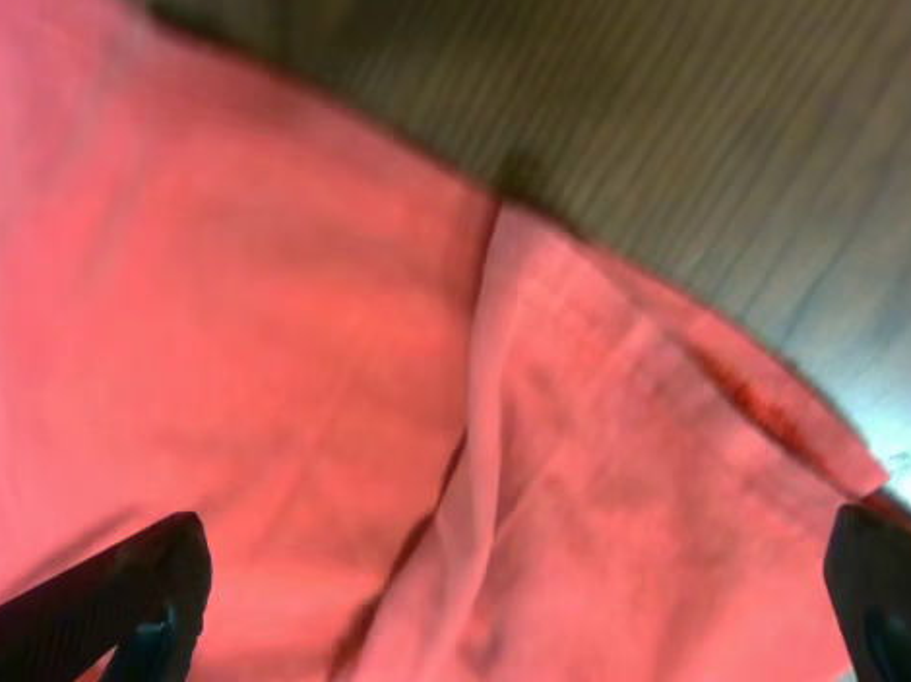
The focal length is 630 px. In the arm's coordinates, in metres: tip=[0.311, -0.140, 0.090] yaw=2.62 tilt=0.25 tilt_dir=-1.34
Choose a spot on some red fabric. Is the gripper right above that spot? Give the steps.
Red fabric: pixel (231, 312)
Where the gripper would land: (569, 367)
Error right in the image ~ -0.113 m
Error up in the image ~ 0.011 m
Image right, in the arm's axes = (cos(yaw), sin(yaw)) = (cos(2.62), sin(2.62)) = (-0.867, 0.498)
Image up, in the arm's axes = (-sin(yaw), cos(yaw)) = (-0.498, -0.867)
Move = error right * image right + error up * image up = -0.113 * (-0.867, 0.498) + 0.011 * (-0.498, -0.867) = (0.092, -0.066) m
Goal = tip + move = (0.311, -0.140) + (0.092, -0.066) = (0.403, -0.206) m
Length of the move = sqrt(0.092**2 + (-0.066)**2) = 0.113 m
Lined up (within 0.02 m)? 0.113 >= 0.02, so no
